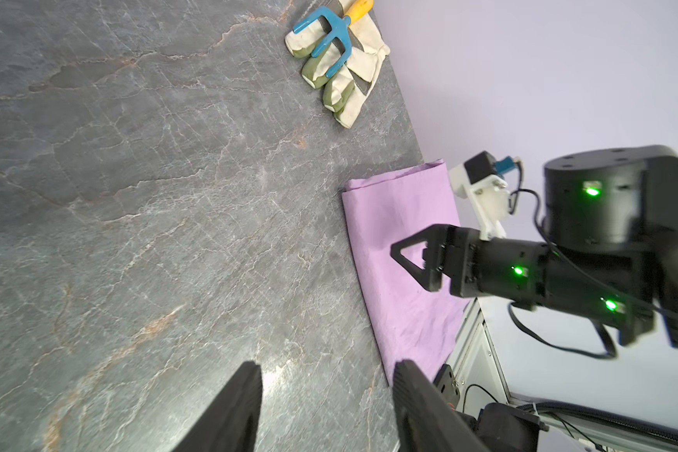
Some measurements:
In the tool frame, where vertically is the blue hand rake at pixel 337,30 compared with the gripper's line of pointing?

up by 15.6 cm

How far does the camera sit from the blue hand rake at pixel 337,30?

38.9 cm

Checking alignment with the blue hand rake at pixel 337,30: does the arm go left or right?

right

